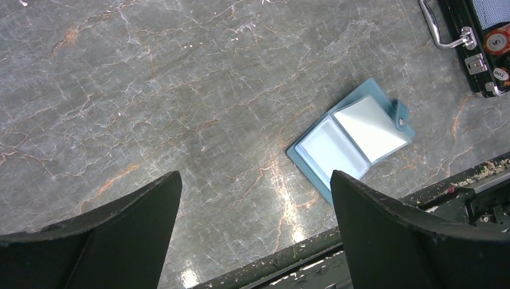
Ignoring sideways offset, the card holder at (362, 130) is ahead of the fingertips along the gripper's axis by 0.161 metres.
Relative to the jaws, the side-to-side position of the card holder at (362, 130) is 0.144 metres to the right.
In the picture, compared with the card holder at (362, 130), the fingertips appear lower.
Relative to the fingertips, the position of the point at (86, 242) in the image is lower.
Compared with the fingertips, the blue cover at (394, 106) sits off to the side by 0.184 metres to the right.
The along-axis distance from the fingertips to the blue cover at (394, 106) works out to 0.180 metres.
